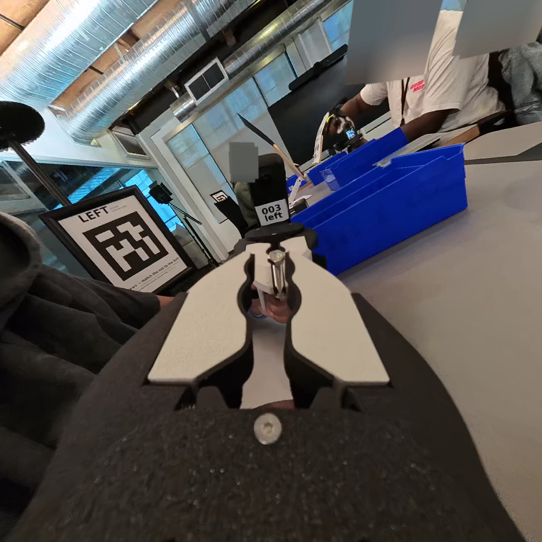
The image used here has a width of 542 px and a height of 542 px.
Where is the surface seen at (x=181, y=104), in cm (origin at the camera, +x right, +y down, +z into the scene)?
(-152.3, -282.5, 385.3)

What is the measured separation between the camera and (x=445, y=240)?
13.34 inches

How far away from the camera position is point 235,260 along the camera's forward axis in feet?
0.379

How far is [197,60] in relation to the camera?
367.0 cm

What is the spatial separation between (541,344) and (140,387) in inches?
10.31

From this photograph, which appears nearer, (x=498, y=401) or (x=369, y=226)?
(x=498, y=401)

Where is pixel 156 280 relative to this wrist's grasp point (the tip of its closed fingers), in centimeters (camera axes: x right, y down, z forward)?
(-33.3, 3.8, 51.9)

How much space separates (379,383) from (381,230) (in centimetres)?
37.4

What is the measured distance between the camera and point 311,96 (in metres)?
3.329

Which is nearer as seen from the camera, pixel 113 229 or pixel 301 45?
pixel 113 229

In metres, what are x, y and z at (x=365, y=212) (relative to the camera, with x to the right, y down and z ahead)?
(0.153, -0.096, 0.369)

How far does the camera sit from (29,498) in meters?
0.194

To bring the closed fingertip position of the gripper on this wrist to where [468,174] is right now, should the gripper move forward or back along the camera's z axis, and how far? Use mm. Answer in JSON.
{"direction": "forward", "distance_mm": 346}

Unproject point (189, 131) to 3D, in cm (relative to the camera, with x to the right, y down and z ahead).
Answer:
(-164.3, -282.6, 460.4)

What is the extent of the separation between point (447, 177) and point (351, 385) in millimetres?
424

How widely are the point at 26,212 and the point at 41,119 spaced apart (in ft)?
8.914

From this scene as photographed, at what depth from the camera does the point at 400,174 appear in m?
0.523

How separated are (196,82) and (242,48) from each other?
34.38 inches

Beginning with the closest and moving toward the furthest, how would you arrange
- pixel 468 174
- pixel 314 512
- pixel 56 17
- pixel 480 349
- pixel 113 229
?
pixel 314 512 < pixel 480 349 < pixel 468 174 < pixel 113 229 < pixel 56 17

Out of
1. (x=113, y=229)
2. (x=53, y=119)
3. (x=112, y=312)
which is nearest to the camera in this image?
(x=112, y=312)

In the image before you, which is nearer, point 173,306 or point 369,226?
point 173,306

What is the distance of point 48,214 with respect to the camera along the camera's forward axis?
1.731 feet

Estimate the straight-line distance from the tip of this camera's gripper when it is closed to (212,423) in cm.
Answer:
10.4

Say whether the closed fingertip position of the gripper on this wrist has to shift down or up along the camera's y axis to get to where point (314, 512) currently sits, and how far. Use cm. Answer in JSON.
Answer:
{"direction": "down", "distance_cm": 5.1}

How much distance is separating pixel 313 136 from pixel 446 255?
12.523 feet

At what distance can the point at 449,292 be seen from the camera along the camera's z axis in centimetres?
25.5

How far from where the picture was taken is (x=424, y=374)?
64mm
